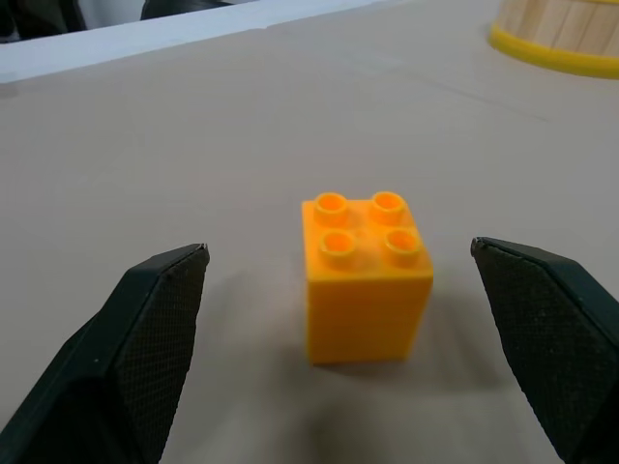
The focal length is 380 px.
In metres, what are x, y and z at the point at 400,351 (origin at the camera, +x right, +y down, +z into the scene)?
(0.027, 0.036, 0.114)

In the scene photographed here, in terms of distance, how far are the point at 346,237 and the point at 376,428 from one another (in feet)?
0.17

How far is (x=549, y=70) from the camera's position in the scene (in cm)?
36.2

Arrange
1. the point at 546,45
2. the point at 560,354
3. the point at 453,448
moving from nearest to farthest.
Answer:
the point at 560,354 < the point at 453,448 < the point at 546,45

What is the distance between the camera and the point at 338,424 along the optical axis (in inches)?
3.99

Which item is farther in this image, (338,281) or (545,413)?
(338,281)

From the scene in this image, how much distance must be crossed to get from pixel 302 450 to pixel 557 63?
376 millimetres

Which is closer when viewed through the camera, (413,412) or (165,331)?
(165,331)

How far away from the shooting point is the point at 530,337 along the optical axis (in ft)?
0.25

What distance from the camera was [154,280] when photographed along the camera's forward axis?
0.07m

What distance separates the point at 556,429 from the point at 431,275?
4.0cm

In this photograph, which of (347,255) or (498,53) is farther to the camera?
(498,53)

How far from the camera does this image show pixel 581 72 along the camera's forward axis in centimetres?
32.4

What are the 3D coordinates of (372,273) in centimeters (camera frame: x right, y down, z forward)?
(1.5, 1.0, 9.6)

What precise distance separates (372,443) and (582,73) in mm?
368

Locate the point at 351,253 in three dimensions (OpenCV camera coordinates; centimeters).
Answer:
(1.0, 0.5, 9.6)

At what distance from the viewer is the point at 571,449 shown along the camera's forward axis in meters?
0.06

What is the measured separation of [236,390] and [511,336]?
0.07 meters

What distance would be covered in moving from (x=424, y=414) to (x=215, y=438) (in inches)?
2.18

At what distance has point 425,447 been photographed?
0.314 feet

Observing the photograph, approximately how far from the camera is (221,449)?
9.2cm

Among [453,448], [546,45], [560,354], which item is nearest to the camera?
[560,354]

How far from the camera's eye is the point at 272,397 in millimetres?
106
